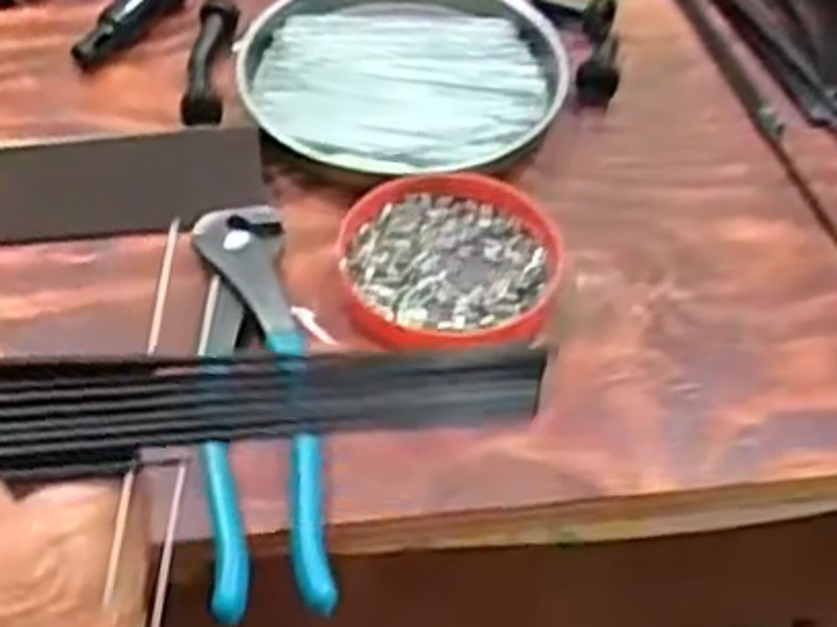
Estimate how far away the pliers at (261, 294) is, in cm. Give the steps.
Edges: (274, 209), (303, 603)
True size parallel to the image plane: about 13.4 cm
Size in the image = sqrt((303 - 274)^2 + (603 - 209)^2) = 395 px
Focal length: about 1230 px
Depth = focal length * true size / size in the image = 1230 * 13.4 / 395 = 41.7 cm
